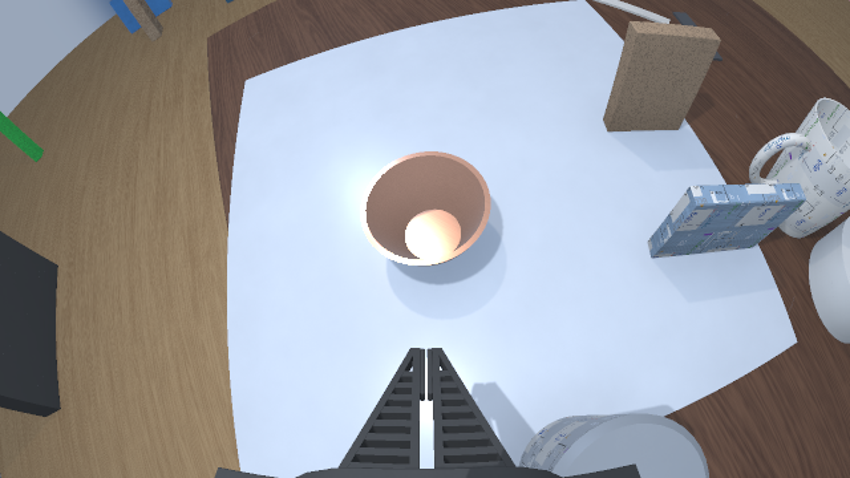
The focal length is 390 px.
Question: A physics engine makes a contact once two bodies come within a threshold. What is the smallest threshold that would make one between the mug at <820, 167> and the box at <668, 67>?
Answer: 2.9 inches

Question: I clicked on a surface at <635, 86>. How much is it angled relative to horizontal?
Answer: 90°

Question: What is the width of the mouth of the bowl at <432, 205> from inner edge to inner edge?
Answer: 3.1 inches

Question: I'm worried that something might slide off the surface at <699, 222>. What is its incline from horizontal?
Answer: 90°

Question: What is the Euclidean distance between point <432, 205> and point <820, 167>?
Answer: 12.3 inches

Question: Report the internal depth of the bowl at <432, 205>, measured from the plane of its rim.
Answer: 1.8 inches

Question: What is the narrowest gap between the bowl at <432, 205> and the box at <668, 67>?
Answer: 5.5 inches

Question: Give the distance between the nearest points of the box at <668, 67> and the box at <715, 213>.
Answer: 4.3 inches

